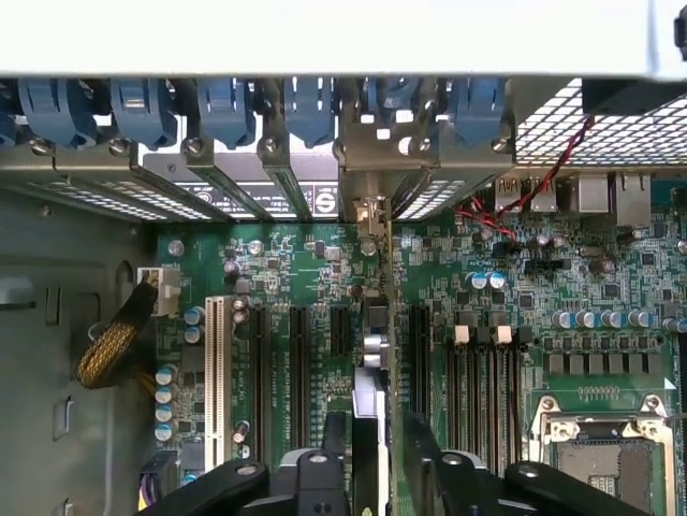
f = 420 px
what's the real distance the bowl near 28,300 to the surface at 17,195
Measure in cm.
I don't see a bowl.

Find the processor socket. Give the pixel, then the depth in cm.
601,456, 21.6 centimeters

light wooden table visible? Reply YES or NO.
NO.

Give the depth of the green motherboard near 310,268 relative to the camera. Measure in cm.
22.2 centimeters.

